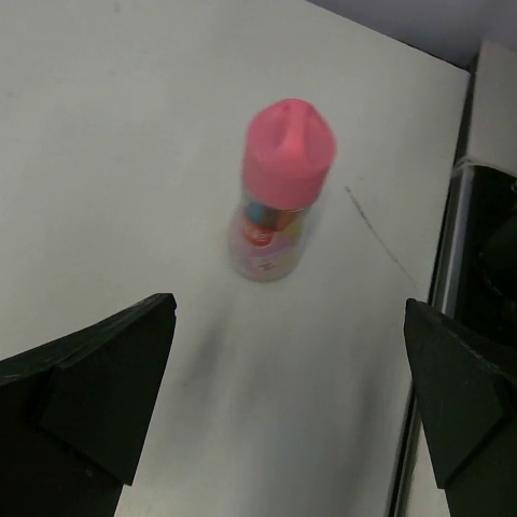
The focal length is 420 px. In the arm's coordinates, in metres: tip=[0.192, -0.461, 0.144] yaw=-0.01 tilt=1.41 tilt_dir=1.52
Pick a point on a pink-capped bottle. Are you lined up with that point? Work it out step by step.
Pink-capped bottle: pixel (290, 140)
Where the gripper would land if it went straight down: (247, 391)
Error right in the picture ≈ -0.002 m
Error up in the picture ≈ 0.075 m
Picture right, in the arm's axes = (cos(yaw), sin(yaw)) = (cos(-0.01), sin(-0.01)) = (1.000, -0.010)
Picture up, in the arm's axes = (-sin(yaw), cos(yaw)) = (0.010, 1.000)
Move = error right × picture right + error up × picture up = -0.002 × (1.000, -0.010) + 0.075 × (0.010, 1.000) = (-0.001, 0.075) m
Goal = tip + move = (0.192, -0.461) + (-0.001, 0.075) = (0.191, -0.386) m
Distance to move = √((-0.001)² + 0.075²) = 0.075 m
Lined up (within 0.02 m)? 0.075 ≥ 0.02, so no
